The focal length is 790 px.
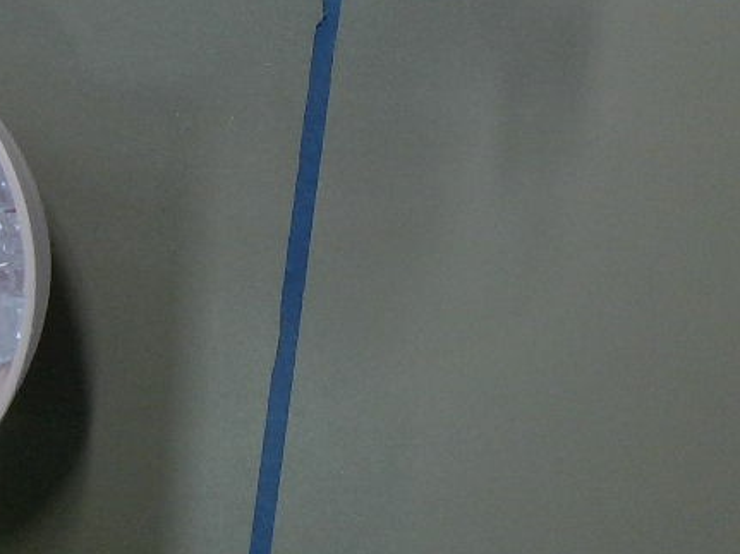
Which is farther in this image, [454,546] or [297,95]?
[454,546]

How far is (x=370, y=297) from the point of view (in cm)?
37.0

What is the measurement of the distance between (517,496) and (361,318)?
4.46 inches

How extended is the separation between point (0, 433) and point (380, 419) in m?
0.177

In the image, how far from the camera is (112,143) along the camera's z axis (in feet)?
1.159

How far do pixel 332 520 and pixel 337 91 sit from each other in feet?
0.660

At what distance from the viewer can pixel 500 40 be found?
358 millimetres

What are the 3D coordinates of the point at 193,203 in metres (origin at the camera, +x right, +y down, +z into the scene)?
(-0.081, -0.034, 0.359)

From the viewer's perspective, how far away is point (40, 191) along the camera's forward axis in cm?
35.4

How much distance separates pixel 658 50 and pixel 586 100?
40 millimetres

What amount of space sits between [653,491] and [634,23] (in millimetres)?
220

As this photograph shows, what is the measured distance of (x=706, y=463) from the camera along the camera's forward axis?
0.391m

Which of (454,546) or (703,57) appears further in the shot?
(454,546)

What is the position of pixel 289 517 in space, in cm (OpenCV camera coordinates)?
(-3.8, 11.3, 38.2)

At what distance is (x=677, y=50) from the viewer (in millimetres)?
364

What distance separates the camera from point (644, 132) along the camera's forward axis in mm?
368

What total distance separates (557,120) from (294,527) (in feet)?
0.742

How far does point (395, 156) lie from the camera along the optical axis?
1.189 feet

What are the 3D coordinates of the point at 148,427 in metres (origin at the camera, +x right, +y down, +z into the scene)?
(-0.103, 0.070, 0.372)

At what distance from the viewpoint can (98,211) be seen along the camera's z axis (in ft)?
1.170
